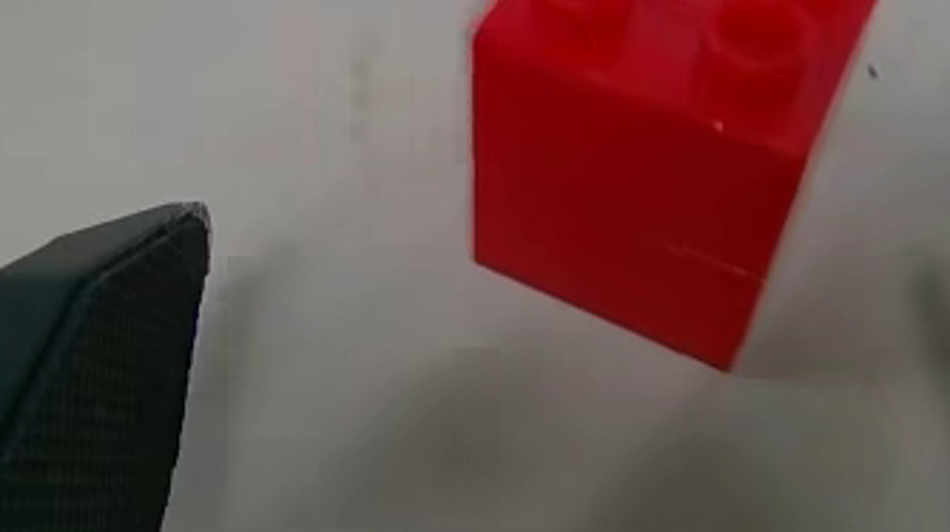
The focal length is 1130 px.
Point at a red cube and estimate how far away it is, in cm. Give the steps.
Pixel: (686, 92)
Opposite edges: (483, 17), (814, 146)
Size in the image = sqrt((814 - 483)**2 + (146 - 17)**2) = 355 px
Physical size ~ 3.0 cm
Depth = focal length * physical size / size in the image = 1130 * 3.0 / 355 = 9.5 cm
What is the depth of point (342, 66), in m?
0.138
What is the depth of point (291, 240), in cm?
12.3
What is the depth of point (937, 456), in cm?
10.5
